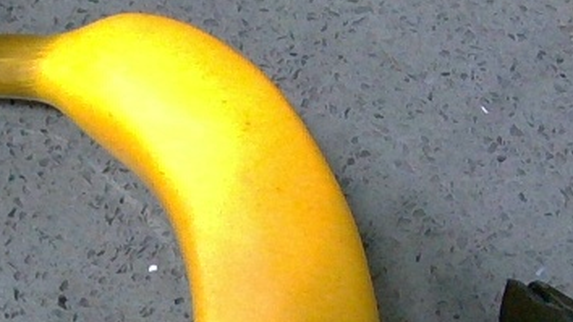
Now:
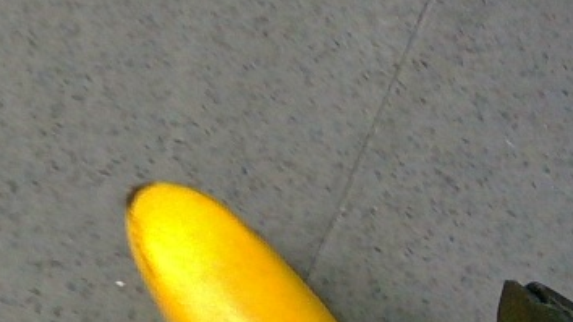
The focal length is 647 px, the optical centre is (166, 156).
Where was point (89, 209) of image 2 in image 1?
out of view
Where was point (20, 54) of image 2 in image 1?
out of view
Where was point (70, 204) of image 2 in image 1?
out of view
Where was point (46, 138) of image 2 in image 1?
out of view
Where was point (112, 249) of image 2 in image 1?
out of view
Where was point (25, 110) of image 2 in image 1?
out of view
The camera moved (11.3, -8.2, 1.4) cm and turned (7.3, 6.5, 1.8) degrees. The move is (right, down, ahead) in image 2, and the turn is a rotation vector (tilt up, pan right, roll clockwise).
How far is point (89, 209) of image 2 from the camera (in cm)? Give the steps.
Match in image 1: out of view, so can't triangulate
Depth ≈ 21.0 cm
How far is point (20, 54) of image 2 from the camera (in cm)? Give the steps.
Match in image 1: out of view, so can't triangulate
Depth ≈ 24.2 cm
